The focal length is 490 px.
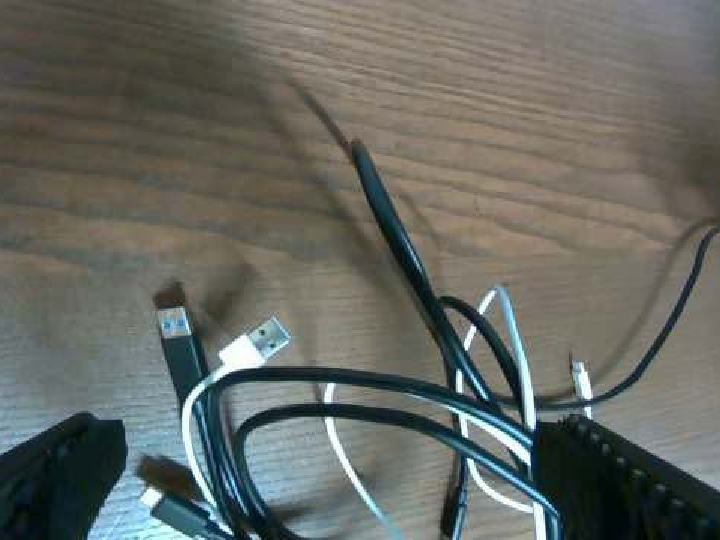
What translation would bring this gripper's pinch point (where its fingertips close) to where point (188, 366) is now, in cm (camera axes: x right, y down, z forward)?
(-6.3, 0.5, 9.8)

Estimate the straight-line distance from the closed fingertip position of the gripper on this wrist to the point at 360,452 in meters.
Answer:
0.15

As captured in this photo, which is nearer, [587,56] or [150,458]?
[150,458]

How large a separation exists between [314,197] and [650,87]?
274 millimetres

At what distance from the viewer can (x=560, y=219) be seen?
306 mm

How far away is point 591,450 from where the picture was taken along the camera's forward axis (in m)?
0.08

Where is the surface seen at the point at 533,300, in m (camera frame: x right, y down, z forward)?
(0.101, 0.018, 0.293)

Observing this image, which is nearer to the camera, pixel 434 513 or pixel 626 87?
pixel 434 513

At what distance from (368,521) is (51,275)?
0.594 feet

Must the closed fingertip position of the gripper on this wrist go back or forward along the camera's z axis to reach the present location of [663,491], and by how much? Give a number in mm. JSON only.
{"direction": "back", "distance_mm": 26}

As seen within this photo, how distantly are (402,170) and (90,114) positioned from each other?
145 mm

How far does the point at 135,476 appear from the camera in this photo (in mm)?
189

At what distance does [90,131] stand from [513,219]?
0.727 feet

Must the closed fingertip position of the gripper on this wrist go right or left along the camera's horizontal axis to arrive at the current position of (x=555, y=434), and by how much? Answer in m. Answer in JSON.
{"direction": "right", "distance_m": 0.044}

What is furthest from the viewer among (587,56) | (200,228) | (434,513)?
(587,56)

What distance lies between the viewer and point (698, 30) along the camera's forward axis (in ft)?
1.25

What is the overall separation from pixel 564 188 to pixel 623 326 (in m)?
0.10

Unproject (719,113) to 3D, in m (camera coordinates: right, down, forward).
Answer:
(0.279, -0.122, 0.392)

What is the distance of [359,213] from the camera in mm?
240

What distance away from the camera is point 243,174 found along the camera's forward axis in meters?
0.21

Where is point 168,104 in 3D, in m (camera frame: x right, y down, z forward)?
(-0.080, -0.070, 0.199)

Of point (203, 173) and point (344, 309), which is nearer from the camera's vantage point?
point (203, 173)

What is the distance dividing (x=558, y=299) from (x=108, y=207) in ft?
0.83

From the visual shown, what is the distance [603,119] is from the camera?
328 mm

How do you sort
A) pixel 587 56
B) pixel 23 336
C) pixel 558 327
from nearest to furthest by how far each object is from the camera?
1. pixel 23 336
2. pixel 558 327
3. pixel 587 56

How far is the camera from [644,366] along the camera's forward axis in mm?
338

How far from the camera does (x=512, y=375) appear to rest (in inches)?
10.44
